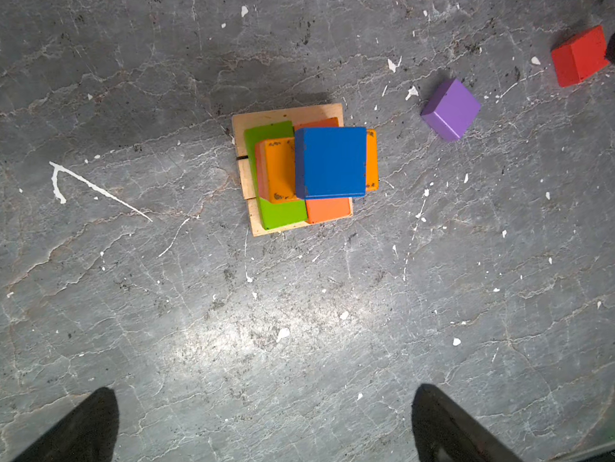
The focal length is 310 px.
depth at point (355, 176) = 14.6 centimeters
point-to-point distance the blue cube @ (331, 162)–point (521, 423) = 34.8 centimeters
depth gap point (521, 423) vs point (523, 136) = 5.5 centimeters
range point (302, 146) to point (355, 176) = 2.7 centimeters
